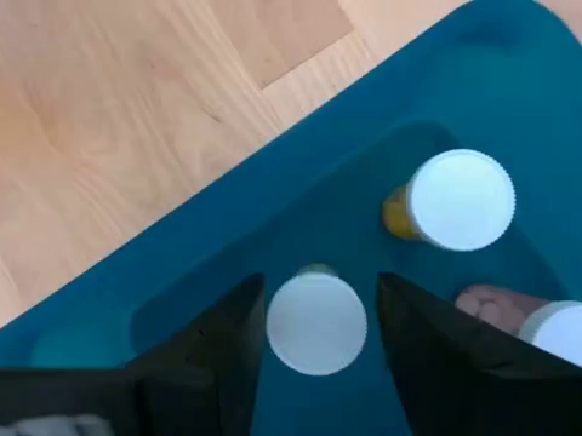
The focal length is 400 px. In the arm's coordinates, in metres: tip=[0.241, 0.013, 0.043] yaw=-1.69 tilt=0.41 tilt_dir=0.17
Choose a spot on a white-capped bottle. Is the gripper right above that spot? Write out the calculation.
White-capped bottle: at (315, 321)
Spot straight below the gripper: (320, 286)
Offset right in the picture ≈ 0.000 m
Offset up in the picture ≈ -0.007 m
Picture right, in the arm's axes = (cos(yaw), sin(yaw)) = (cos(-1.69), sin(-1.69)) = (-0.119, -0.993)
Picture up, in the arm's axes = (-sin(yaw), cos(yaw)) = (0.993, -0.119)
Move = offset right × picture right + offset up × picture up = 0.000 × (-0.119, -0.993) + (-0.007) × (0.993, -0.119) = (-0.007, 0.001) m
Goal = tip + move = (0.241, 0.013) + (-0.007, 0.001) = (0.234, 0.014) m
Distance to move = √((-0.007)² + 0.001²) = 0.007 m
Lined up (within 0.02 m)? 0.007 < 0.02, so yes
